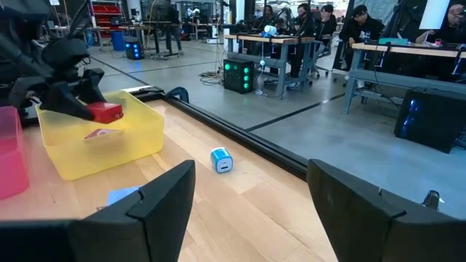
Should the yellow tray at (81,156) go down or up in the frame in order to reach the red block at (107,111)?
Answer: up
Which direction in the image should the red block at (107,111) move to be in line with the gripper? Say right or left.
Answer: right
Considering only horizontal position, should the yellow tray at (81,156) be moved right or left to be centred in the frame?
Answer: right
Would the fingertips undershoot the red block at (107,111) if the gripper advanced 50 cm? (Y/N)
Answer: N
